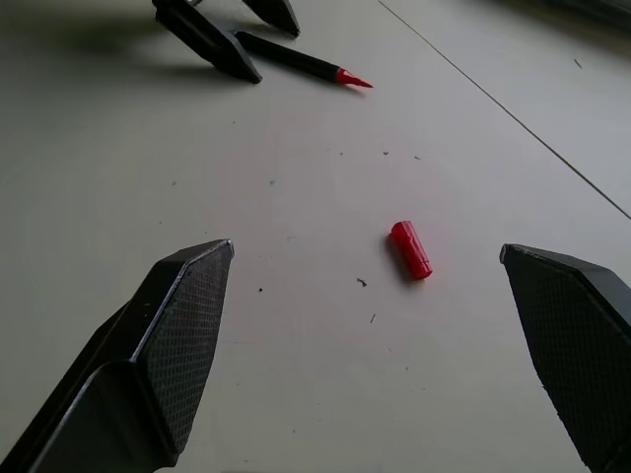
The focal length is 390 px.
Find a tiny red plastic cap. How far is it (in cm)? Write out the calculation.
Pixel: (410, 250)
Edge pixels: (397, 223), (424, 278)
Span in pixels = sqrt((424 - 397)**2 + (278 - 223)**2) = 61 px
True span ~ 3.5 cm
Distance from the camera = focal length * true span / span in pixels = 390 * 3.5 / 61 = 22.4 cm
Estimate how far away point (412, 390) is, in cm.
18.1
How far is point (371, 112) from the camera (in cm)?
29.3
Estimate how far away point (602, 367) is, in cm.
6.5
